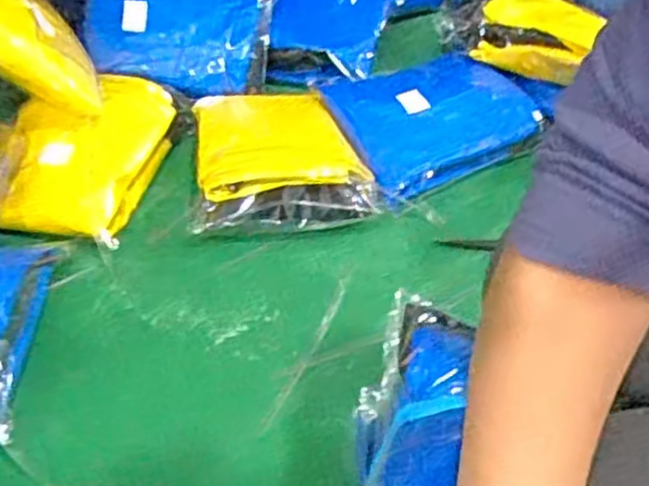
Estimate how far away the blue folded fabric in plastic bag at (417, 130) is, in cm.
96.2
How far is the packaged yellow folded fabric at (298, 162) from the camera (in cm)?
90.0
